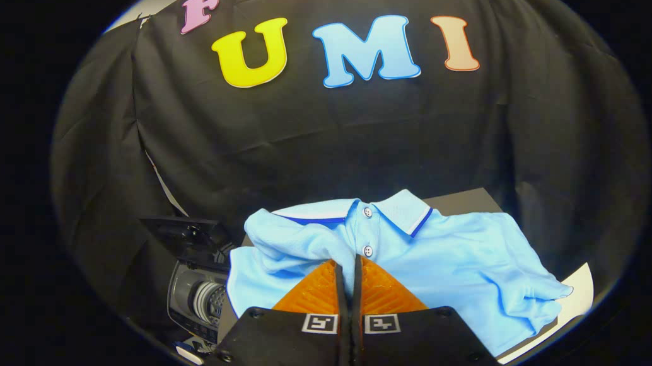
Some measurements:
The camera's distance to the dark table at 468,200 comes out to 29.4 cm.
The camera's distance to the spot at pixel 370,68 comes out to 61.9 cm.
The camera's distance to the spot at pixel 277,65 comes out to 64.9 cm.
